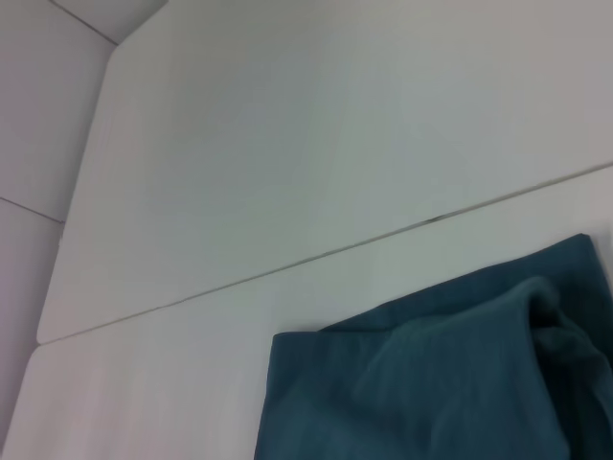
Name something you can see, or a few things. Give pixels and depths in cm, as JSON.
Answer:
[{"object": "shirt", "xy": [431, 384], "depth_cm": 38.7}]

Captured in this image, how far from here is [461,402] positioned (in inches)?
14.41

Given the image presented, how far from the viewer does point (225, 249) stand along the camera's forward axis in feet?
2.05

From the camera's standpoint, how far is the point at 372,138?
1.739 feet

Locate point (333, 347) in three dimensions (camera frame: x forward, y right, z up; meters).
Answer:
(0.467, 0.018, -0.092)

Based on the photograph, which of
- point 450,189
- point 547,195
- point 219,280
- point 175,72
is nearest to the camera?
point 547,195

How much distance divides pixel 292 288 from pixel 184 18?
619mm

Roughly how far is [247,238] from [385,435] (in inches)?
10.83

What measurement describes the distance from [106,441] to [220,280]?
223mm

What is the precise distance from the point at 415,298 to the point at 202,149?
0.41m

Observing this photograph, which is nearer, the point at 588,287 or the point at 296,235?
the point at 588,287

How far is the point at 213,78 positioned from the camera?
2.636 feet

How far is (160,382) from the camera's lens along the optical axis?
0.61m

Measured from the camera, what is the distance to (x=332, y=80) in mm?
607

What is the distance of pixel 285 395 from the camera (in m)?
0.48

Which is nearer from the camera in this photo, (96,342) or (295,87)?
(295,87)

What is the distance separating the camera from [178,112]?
838 millimetres

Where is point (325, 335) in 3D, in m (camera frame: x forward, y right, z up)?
(0.477, 0.011, -0.085)
